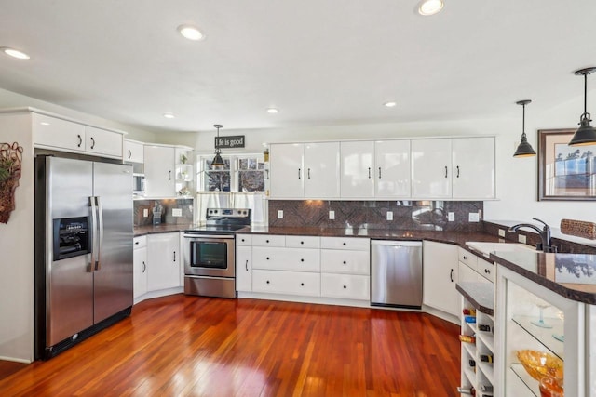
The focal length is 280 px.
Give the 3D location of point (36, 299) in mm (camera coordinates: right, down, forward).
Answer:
(-2160, 839, 2293)

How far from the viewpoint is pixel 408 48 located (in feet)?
6.09

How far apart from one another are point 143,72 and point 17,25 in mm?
743

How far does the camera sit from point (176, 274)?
12.4 ft

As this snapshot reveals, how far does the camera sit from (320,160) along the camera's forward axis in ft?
12.4

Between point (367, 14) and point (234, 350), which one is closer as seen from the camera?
point (367, 14)

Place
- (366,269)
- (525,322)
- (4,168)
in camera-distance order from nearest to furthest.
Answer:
(525,322), (4,168), (366,269)

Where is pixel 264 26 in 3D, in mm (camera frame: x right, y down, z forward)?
(-191, -996, 1604)

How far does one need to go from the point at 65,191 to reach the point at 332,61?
2.49 m

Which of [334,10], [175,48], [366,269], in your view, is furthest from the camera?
[366,269]

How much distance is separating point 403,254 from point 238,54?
8.84 feet

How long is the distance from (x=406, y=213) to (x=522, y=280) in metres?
2.84

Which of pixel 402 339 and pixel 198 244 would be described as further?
pixel 198 244

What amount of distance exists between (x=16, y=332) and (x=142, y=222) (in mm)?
2000

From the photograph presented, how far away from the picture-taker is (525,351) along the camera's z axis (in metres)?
1.15

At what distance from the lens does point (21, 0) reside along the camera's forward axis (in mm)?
1397

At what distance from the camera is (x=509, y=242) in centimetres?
286

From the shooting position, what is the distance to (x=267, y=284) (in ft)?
11.8

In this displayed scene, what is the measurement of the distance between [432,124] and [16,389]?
16.0 feet

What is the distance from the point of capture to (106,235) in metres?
2.81

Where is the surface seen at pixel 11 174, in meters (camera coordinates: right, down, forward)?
(-2.35, -0.20, 2.27)

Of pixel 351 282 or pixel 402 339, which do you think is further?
pixel 351 282

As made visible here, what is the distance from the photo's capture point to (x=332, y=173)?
147 inches
